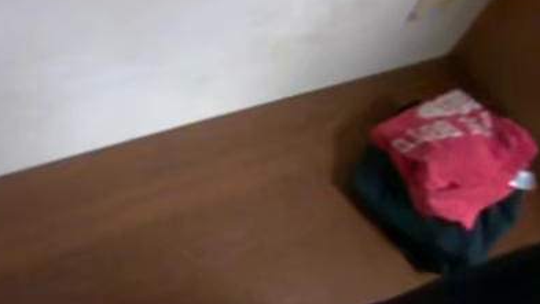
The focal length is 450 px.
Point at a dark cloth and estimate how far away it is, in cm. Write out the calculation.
Position in the image: (441, 246)
Endpoints: (353, 195), (497, 238)
Size in pixels = √((497 - 353)² + (238 - 195)²) = 150 px
True size ≈ 22.4 cm
Depth = focal length · true size / size in pixels = 450 · 22.4 / 150 = 67.2 cm
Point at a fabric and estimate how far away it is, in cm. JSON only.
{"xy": [458, 147], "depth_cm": 65.2}
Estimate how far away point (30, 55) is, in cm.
50.3
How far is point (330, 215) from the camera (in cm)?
71.2
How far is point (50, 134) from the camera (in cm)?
62.2
